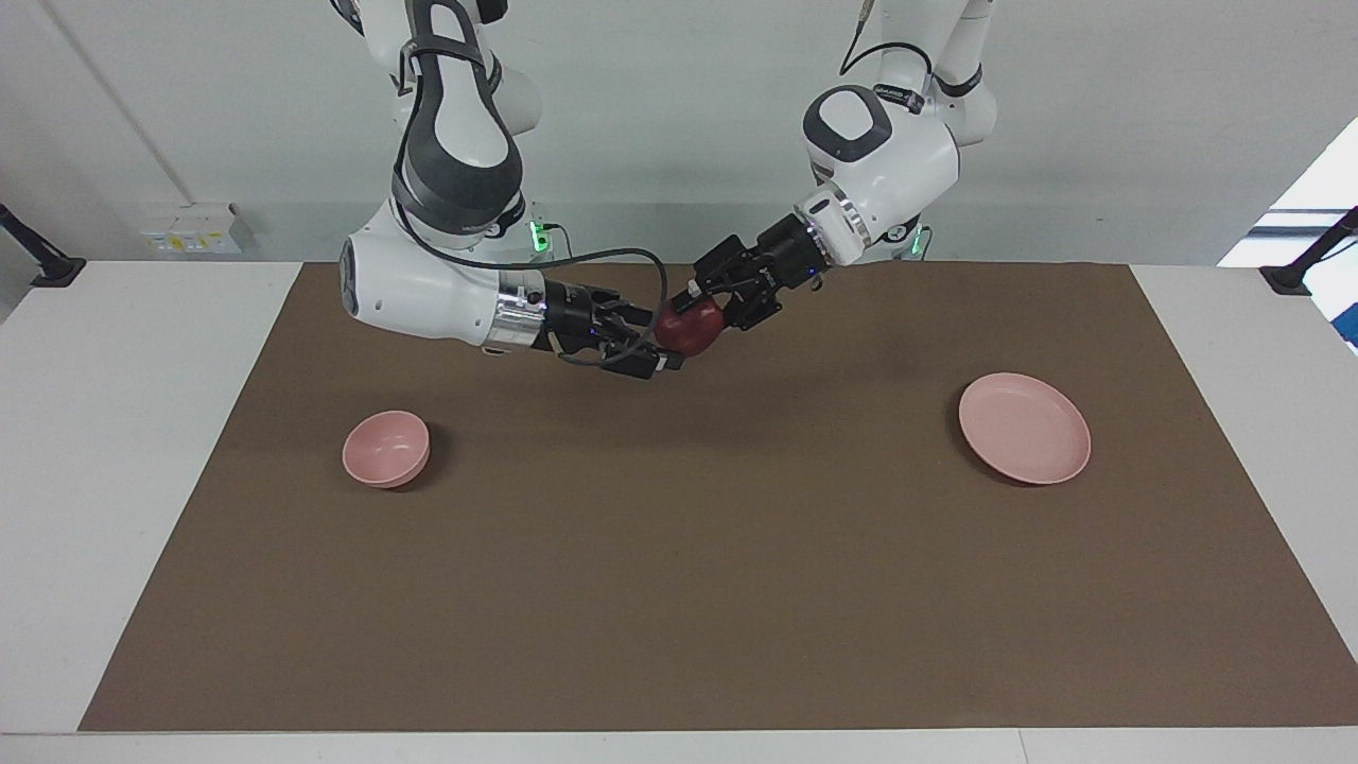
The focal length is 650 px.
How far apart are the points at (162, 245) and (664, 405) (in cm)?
177.4
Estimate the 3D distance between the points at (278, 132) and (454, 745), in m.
1.620
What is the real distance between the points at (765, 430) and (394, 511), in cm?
56.5
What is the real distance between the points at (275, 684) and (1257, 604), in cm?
128.2
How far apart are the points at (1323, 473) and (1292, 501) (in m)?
0.089
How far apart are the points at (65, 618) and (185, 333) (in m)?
0.482
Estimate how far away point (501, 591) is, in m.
0.872
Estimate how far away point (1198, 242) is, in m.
2.071
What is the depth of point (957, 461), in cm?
99.0
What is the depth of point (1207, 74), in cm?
162.3
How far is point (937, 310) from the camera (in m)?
1.171
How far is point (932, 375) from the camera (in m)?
1.086
